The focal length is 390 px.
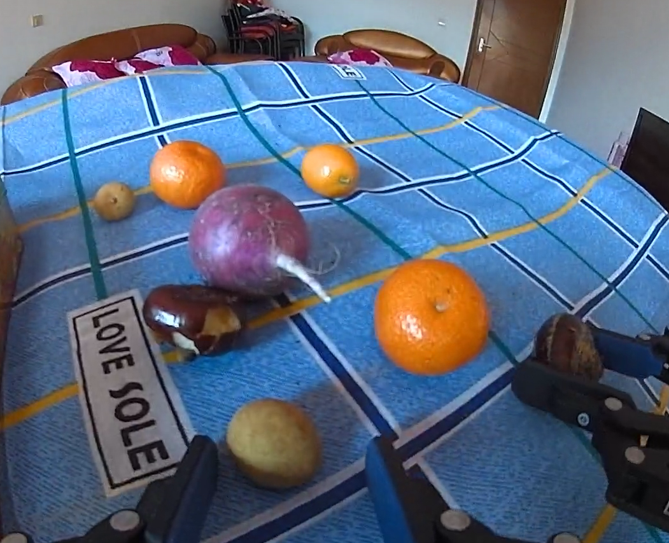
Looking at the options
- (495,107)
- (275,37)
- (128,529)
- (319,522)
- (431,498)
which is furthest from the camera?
(275,37)

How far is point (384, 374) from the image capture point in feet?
0.49

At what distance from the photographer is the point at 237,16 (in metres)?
3.22

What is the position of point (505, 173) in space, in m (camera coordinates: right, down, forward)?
(0.163, -0.099, 0.343)

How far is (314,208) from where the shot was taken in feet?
0.81

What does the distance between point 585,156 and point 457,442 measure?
371 millimetres

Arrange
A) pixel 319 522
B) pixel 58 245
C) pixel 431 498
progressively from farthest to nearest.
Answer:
pixel 58 245 > pixel 319 522 > pixel 431 498

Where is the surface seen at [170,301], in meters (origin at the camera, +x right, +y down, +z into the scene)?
(-0.056, 0.009, 0.126)

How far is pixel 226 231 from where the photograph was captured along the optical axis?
0.473 ft

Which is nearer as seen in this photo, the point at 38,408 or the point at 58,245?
the point at 38,408

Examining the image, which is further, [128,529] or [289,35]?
[289,35]

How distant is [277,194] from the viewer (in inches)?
6.35

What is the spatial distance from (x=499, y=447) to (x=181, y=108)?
345 mm

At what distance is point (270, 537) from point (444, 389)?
0.289 feet

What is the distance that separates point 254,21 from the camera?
3.21 meters

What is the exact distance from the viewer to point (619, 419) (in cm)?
9.6

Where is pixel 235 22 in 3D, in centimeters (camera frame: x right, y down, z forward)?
(-87.2, -256.7, 325.1)

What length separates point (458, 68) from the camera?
3.35 meters

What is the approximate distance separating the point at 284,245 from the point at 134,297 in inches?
3.04

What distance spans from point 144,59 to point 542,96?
12.236 feet

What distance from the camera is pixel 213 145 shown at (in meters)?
0.31

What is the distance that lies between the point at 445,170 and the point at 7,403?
348 millimetres

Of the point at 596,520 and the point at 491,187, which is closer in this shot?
the point at 596,520
